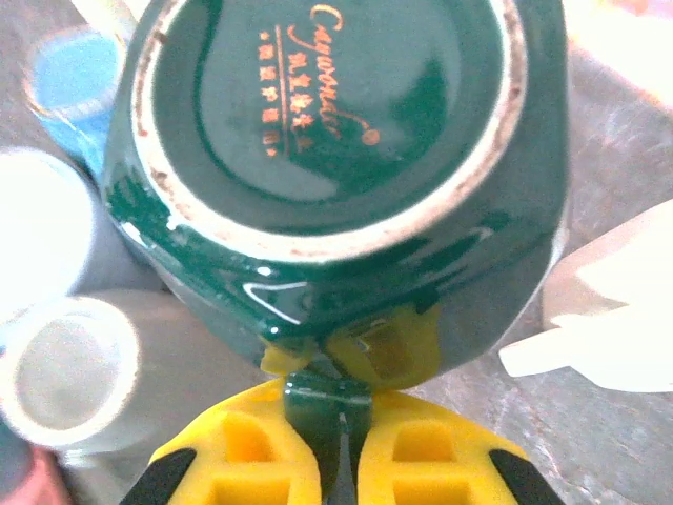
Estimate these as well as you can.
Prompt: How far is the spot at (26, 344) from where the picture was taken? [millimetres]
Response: 156 mm

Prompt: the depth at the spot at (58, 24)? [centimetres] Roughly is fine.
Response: 35 cm

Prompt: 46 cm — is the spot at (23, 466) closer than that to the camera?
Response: yes

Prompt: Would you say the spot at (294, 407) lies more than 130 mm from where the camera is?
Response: no

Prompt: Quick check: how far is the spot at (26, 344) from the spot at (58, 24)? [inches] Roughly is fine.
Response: 13 in

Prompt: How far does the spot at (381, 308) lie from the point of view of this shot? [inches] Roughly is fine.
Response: 2 in

